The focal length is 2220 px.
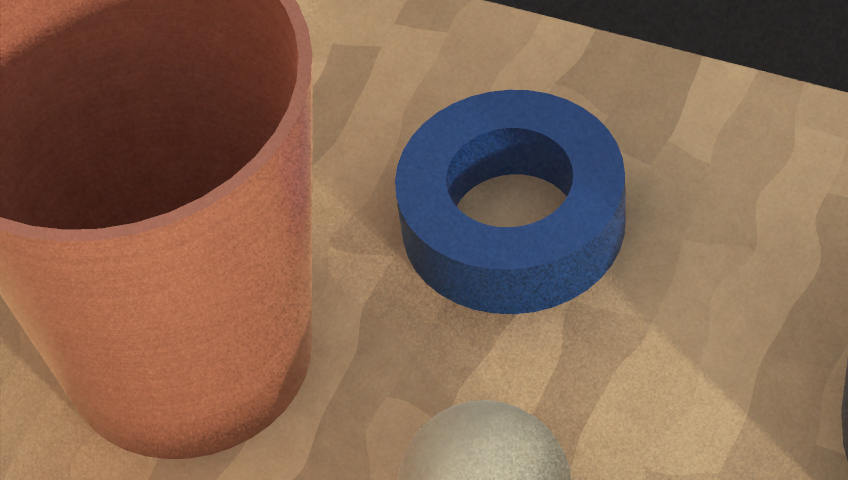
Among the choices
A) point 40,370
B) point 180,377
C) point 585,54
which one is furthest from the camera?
point 585,54

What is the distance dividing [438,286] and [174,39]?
0.310 feet

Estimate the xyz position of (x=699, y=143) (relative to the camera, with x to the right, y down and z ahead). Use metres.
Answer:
(0.073, -0.025, 0.584)

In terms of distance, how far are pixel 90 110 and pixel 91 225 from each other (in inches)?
1.36

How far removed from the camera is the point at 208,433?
0.53 m

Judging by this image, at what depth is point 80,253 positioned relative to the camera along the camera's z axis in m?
0.45

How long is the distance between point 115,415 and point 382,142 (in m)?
0.12

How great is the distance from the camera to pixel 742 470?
52.3cm

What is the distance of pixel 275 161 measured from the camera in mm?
459

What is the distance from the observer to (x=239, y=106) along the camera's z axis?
1.723 ft

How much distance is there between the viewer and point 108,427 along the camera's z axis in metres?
0.53

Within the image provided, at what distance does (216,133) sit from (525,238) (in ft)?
0.26

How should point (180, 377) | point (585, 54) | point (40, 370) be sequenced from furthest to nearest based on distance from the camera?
point (585, 54) > point (40, 370) > point (180, 377)

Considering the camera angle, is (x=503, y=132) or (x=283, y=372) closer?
(x=283, y=372)

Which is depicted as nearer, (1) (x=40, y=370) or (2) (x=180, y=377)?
(2) (x=180, y=377)

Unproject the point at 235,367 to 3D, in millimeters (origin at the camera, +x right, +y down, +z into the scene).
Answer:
(-43, 29, 508)

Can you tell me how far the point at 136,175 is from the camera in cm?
54.9

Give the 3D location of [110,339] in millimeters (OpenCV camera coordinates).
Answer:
(-68, 22, 484)

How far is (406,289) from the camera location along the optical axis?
1.847 ft

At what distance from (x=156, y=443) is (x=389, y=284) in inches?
2.94

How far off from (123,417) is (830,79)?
1.278ft

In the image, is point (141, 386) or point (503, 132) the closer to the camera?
point (141, 386)

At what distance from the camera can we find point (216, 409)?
520 mm
